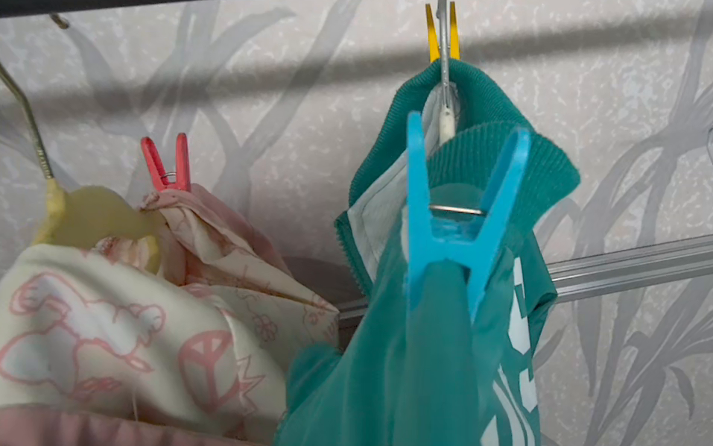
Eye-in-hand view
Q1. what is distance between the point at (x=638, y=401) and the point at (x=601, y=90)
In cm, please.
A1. 39.9 cm.

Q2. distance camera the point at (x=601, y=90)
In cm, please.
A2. 47.4 cm.

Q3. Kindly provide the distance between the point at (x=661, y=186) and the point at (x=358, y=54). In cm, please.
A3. 35.9 cm.

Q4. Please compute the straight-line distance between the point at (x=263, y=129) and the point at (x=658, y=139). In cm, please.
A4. 41.1 cm.

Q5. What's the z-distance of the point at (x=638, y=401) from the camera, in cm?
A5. 62.0 cm.

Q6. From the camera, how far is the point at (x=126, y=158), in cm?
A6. 49.4 cm.

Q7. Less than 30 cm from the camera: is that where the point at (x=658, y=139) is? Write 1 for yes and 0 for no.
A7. 0

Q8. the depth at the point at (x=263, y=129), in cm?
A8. 48.7 cm.

